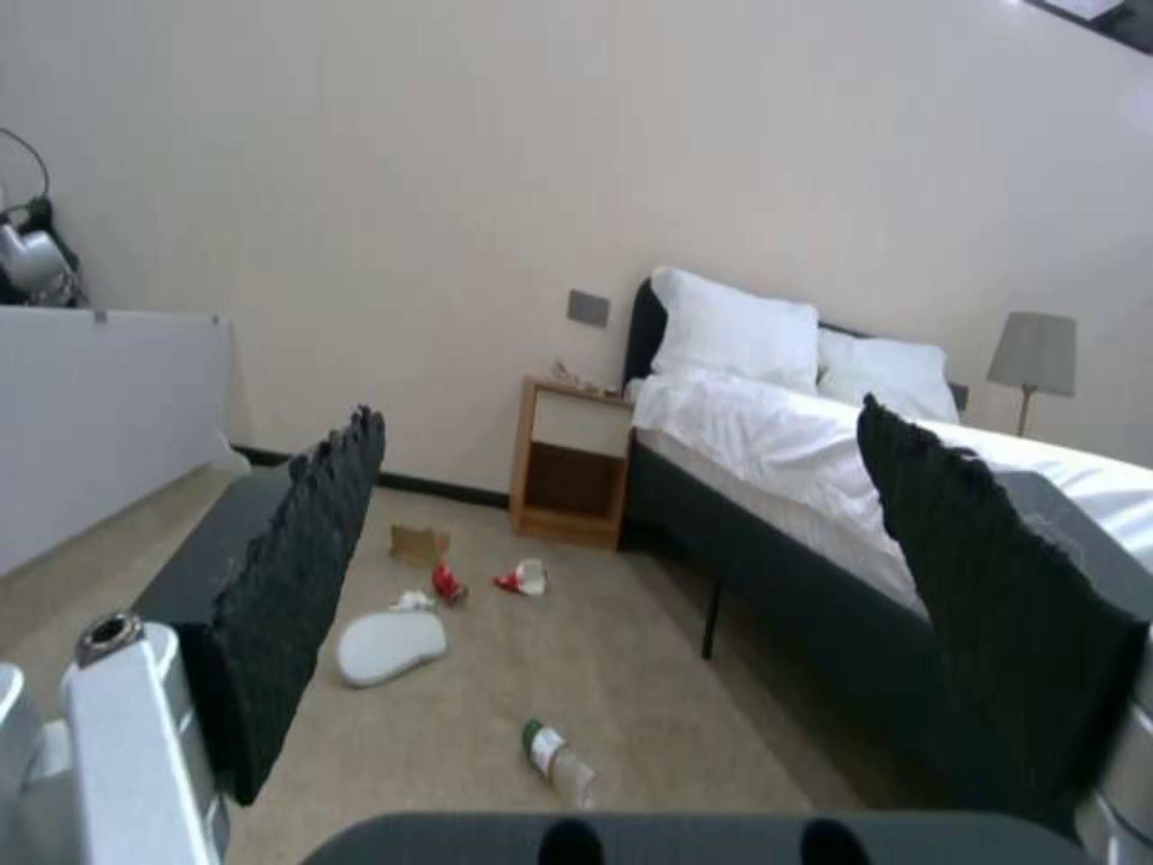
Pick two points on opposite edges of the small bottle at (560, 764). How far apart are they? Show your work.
Actual size ≈ 16.3 cm
Edge pixels: (525, 725), (592, 800)
Apparent size = √((592 − 525)² + (800 − 725)²) = 101 px
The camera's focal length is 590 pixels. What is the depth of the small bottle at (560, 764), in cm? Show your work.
Depth = focal length × actual size / apparent size = 590 × 16.3 / 101 = 95.2 cm
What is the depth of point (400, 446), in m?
2.428
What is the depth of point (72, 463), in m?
1.354
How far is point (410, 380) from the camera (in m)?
2.426
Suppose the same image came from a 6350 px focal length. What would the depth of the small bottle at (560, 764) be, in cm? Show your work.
Depth = focal length × actual size / apparent size = 6350 × 16.3 / 101 = 1024.8 cm
